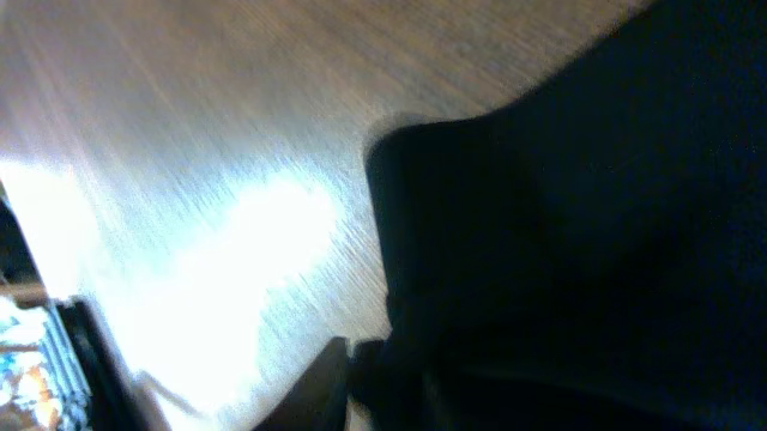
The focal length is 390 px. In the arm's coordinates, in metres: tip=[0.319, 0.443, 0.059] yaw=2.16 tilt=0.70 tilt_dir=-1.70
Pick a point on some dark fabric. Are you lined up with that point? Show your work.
Dark fabric: at (571, 205)
Where the gripper would land if lowered straight down: (468, 308)
Offset right in the picture ≈ 0.035 m
Offset up in the picture ≈ 0.039 m
Picture right, in the arm's axes = (cos(yaw), sin(yaw)) = (cos(2.16), sin(2.16)) = (-0.556, 0.831)
Picture up, in the arm's axes = (-sin(yaw), cos(yaw)) = (-0.831, -0.556)
Move = offset right × picture right + offset up × picture up = 0.035 × (-0.556, 0.831) + 0.039 × (-0.831, -0.556) = (-0.052, 0.007) m
New position = tip + move = (0.319, 0.443) + (-0.052, 0.007) = (0.267, 0.450) m
Length of the move = √((-0.052)² + 0.007²) = 0.052 m
Lined up (within 0.02 m)? 0.052 ≥ 0.02, so no
